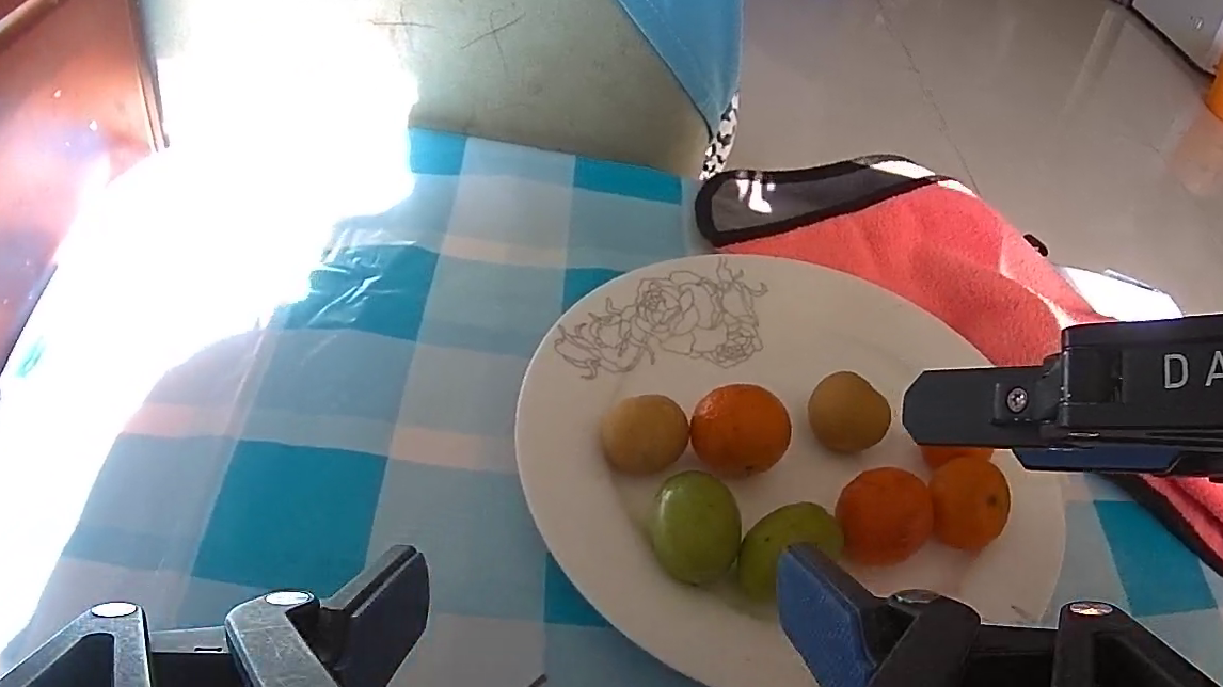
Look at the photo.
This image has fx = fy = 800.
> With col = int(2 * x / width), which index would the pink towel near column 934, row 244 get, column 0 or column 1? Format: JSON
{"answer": "column 1"}
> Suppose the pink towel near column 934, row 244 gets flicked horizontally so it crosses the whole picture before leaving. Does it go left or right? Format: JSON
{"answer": "left"}
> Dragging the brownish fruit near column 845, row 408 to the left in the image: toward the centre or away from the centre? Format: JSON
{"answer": "toward the centre"}
